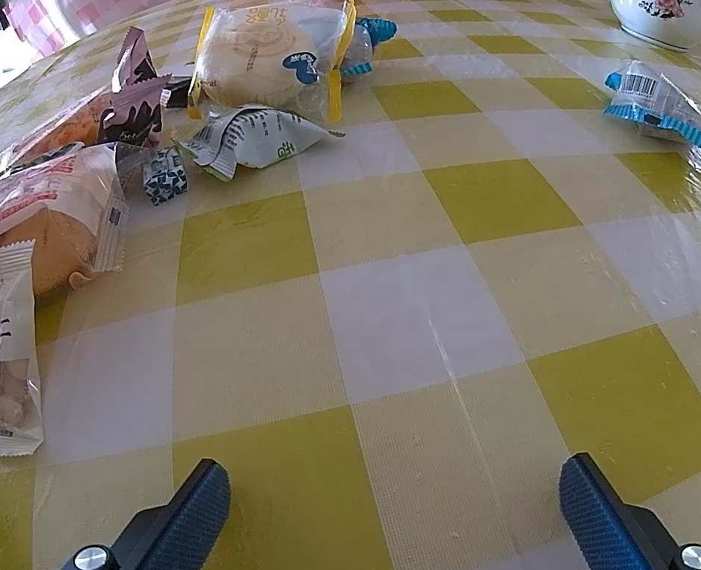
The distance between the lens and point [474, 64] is 31 cm.
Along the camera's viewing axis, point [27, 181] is 15 cm out.
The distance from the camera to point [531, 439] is 12 cm.
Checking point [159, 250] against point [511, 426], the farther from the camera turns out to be point [159, 250].
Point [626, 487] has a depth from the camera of 10 cm.
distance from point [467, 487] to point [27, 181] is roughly 19 cm
